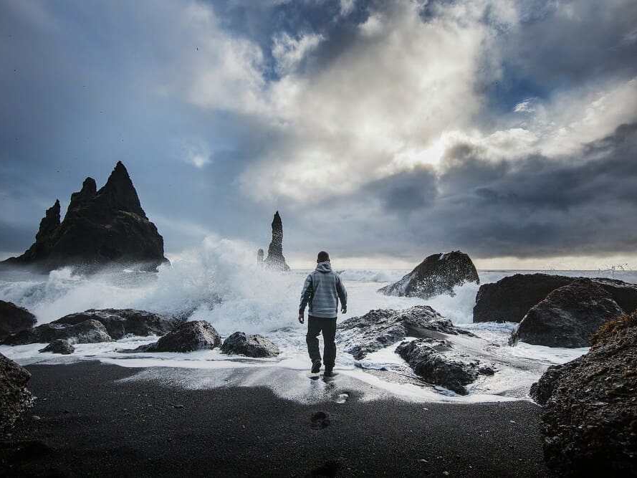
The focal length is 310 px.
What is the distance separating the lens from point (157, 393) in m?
4.31

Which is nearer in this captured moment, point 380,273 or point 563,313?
point 563,313

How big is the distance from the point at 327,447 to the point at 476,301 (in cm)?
1279

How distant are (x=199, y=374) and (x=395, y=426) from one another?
11.5ft

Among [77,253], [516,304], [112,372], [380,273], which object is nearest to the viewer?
[112,372]

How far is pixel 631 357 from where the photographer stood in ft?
8.17

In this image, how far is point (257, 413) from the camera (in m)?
3.57

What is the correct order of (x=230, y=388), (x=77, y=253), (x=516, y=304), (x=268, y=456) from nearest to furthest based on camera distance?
(x=268, y=456) → (x=230, y=388) → (x=516, y=304) → (x=77, y=253)

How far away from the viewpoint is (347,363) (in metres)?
6.19

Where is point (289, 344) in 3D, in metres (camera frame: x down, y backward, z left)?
(2.93, -8.64, 0.81)

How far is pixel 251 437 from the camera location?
9.73 feet

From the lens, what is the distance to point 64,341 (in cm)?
742

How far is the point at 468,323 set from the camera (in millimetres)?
13177

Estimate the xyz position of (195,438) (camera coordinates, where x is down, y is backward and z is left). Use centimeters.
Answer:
(188, -293, 115)

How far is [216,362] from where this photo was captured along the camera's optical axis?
245 inches

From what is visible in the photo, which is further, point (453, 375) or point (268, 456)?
point (453, 375)

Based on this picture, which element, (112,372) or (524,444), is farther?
(112,372)

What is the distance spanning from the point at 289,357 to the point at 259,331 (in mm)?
4420

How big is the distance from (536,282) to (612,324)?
32.0 ft

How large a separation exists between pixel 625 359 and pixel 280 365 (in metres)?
4.90

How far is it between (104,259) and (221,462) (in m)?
84.0

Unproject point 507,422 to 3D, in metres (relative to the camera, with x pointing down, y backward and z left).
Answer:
(1.91, -3.22, -1.96)

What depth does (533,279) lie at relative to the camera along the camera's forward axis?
11.9m
